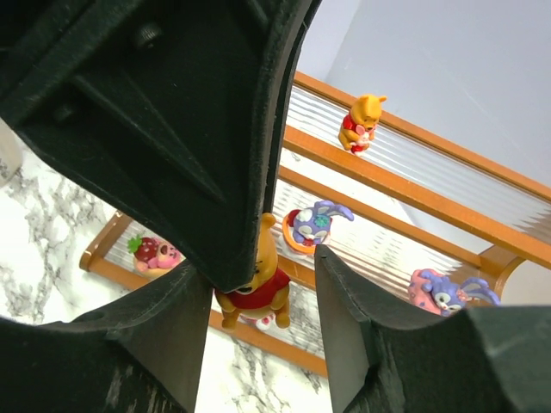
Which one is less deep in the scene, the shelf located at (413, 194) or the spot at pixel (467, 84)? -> the shelf located at (413, 194)
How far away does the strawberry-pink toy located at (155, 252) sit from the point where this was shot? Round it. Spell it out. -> forty-four centimetres
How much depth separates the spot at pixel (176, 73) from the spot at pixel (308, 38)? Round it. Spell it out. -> sixty-two centimetres
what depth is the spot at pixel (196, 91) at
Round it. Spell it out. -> eight centimetres
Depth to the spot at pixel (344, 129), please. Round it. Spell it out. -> twenty-nine centimetres
